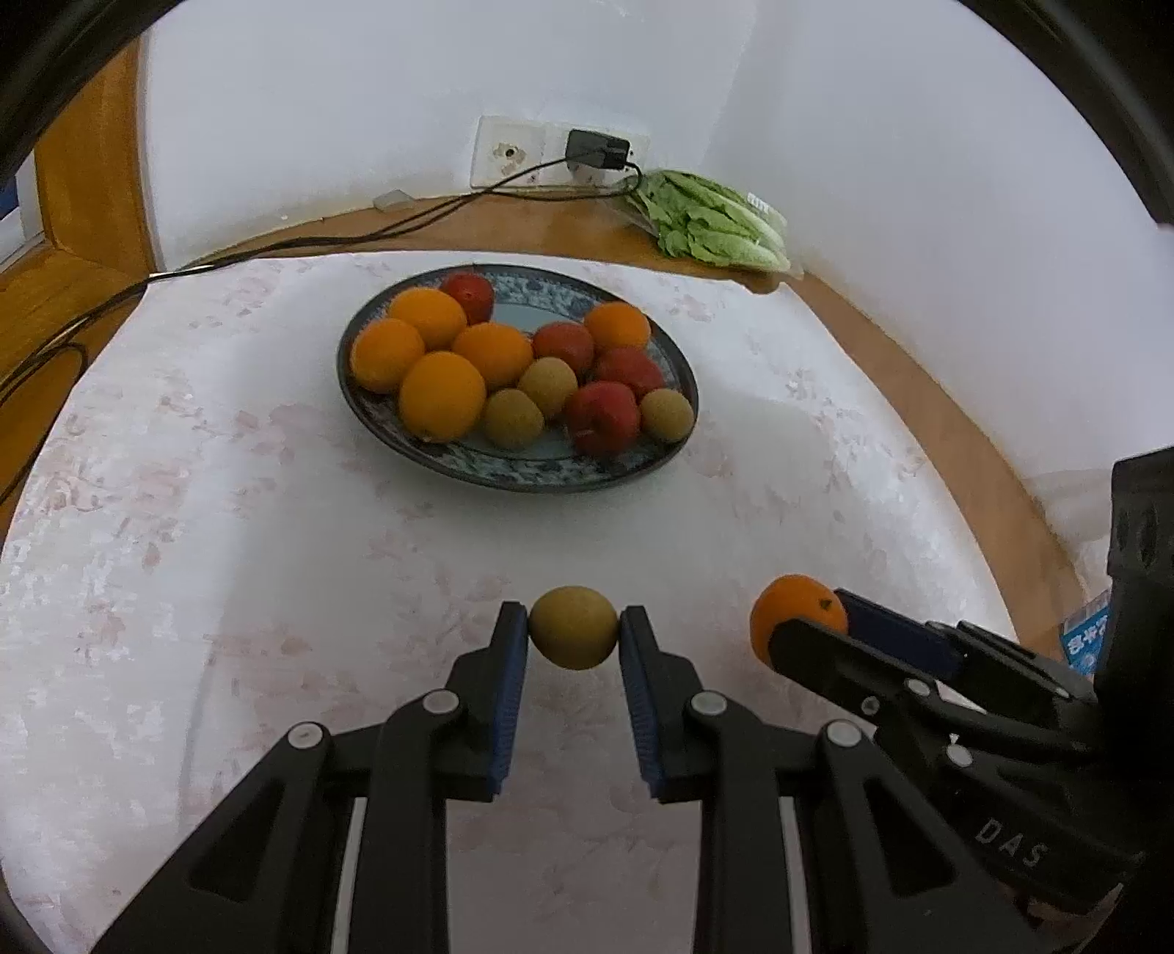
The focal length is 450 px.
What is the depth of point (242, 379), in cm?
17.8
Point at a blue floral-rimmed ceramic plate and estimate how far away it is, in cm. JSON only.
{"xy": [532, 296], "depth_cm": 25.3}
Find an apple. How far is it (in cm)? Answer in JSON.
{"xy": [601, 415], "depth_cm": 16.8}
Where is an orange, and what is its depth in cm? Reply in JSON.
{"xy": [442, 392], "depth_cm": 15.5}
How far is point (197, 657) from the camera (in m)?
0.105
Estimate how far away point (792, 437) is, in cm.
24.4
